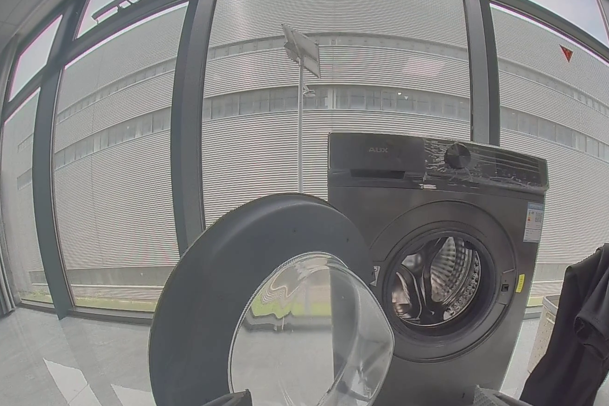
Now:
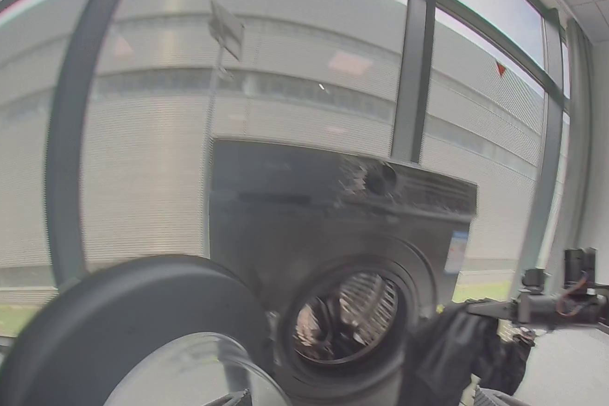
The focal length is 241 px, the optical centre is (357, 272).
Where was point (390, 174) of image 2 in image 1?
[465, 152]
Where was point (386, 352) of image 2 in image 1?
[473, 317]
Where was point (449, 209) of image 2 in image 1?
[521, 181]
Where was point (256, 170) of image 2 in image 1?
[362, 154]
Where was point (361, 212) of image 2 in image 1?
[444, 184]
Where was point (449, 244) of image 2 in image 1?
[525, 214]
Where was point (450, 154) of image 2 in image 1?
[531, 146]
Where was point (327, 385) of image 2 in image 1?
[416, 342]
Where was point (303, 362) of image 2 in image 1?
[397, 317]
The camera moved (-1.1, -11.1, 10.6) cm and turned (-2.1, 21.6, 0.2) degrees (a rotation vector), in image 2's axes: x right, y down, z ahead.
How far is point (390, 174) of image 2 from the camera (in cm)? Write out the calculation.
Match in image 1: (465, 152)
Lens distortion: too large to triangulate
Depth ≈ 43.6 cm
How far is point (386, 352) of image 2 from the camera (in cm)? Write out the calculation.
Match in image 1: (473, 317)
Lens distortion: too large to triangulate
Depth ≈ 64.1 cm
